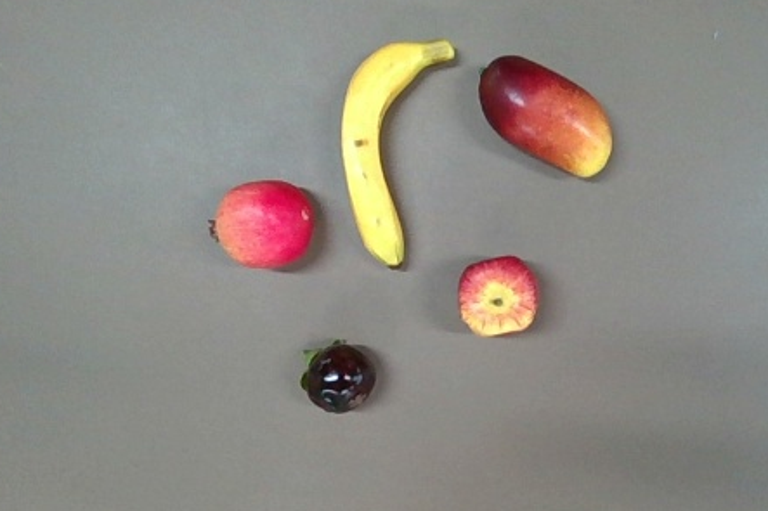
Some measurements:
**Question:** To shift a digital zoom from framing the oblong red-yellow mango at <546, 115> to framing the small dark glossy fruit at <342, 378>, which horizontal direction must the view pan in the image, left or right? Answer in JSON.
**Answer:** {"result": "left"}

**Question:** If this image had been mistakenly mirrored left-to-right, on which side of the small red apple at <496, 295> would the larger plain red fruit at <266, 224> appear, left or right? Answer in JSON.
**Answer:** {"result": "right"}

**Question:** If someone looked at this image through the back of the sheet, on which side of the larger plain red fruit at <266, 224> would they see the oblong red-yellow mango at <546, 115>, left or right? Answer in JSON.
**Answer:** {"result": "left"}

**Question:** If the image's left-right axis were kept as is, which side of the small red apple at <496, 295> would the yellow banana at <373, 139> be on: right or left? Answer in JSON.
**Answer:** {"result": "left"}

